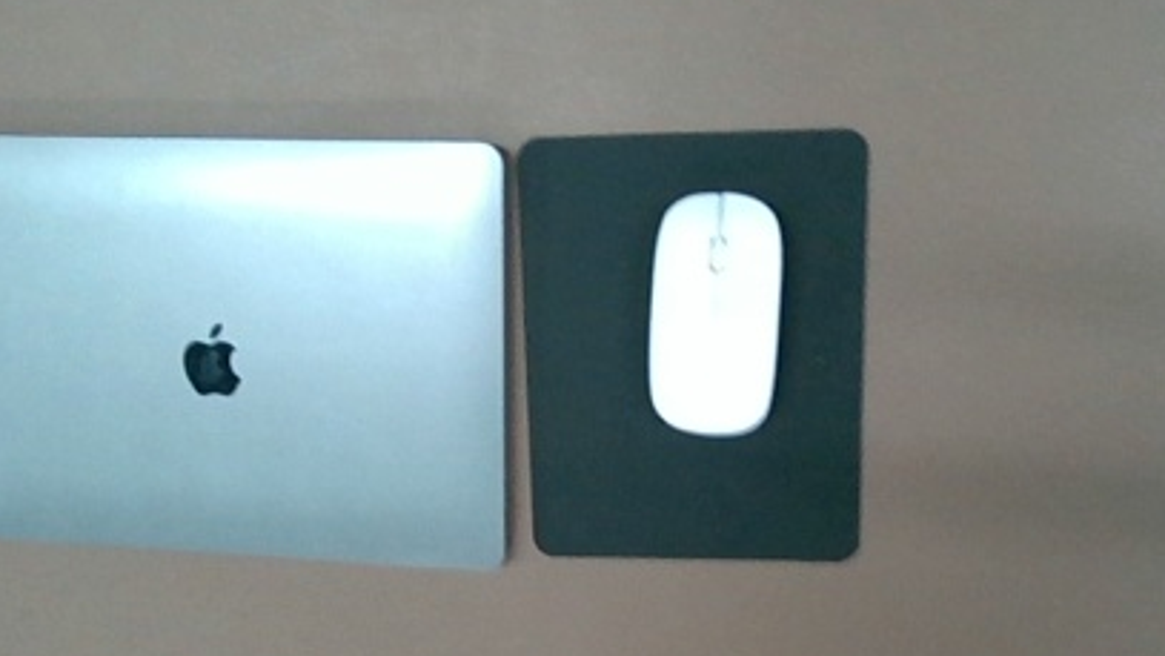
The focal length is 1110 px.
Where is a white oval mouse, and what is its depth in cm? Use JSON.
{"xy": [717, 282], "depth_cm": 52.2}
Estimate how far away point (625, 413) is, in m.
0.55
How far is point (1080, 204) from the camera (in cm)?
50.2
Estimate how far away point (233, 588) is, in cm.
59.3
